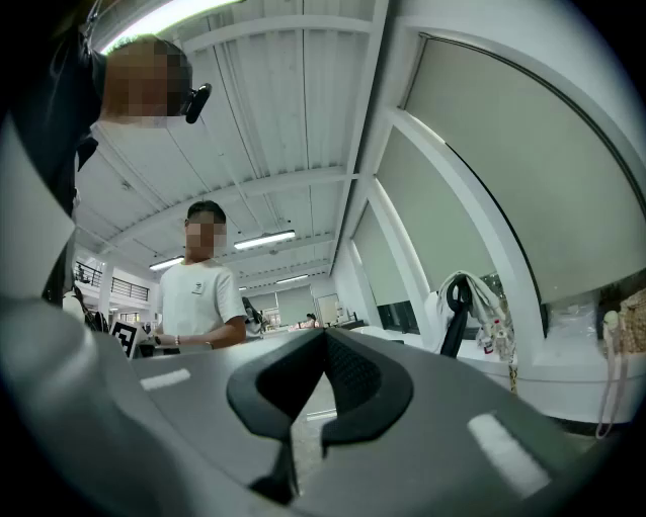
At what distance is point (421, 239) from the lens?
1253 millimetres

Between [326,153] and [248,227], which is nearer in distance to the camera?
[326,153]

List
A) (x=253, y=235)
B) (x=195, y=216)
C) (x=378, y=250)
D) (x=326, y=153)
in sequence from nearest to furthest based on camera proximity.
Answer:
(x=195, y=216), (x=326, y=153), (x=378, y=250), (x=253, y=235)

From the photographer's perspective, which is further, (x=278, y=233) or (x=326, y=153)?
(x=278, y=233)

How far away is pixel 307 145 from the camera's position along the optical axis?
1.535 m

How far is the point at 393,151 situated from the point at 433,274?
50.08 inches

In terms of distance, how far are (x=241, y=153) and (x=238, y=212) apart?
3.485 ft

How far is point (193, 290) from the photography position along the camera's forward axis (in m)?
0.518

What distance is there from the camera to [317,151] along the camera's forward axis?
164.3cm

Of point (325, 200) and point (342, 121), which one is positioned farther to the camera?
point (325, 200)

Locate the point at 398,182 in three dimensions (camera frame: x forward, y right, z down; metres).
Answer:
(1.374, 0.771, -0.780)

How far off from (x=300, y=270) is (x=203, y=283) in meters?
3.474

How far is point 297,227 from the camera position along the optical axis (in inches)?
120.88

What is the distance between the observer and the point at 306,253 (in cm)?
385.7

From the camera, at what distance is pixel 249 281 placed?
12.817ft

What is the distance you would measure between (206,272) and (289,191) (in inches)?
74.87

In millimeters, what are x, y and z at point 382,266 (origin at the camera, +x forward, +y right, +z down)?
(2247, 905, 126)

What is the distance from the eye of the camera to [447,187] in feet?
2.782

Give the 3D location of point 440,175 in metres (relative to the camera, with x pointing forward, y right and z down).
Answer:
(0.861, 0.858, -0.605)

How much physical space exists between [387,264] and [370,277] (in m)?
0.769

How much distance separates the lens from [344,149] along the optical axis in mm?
1667

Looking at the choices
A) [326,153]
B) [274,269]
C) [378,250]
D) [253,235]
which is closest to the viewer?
[326,153]

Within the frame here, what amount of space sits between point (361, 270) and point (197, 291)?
284.2 centimetres
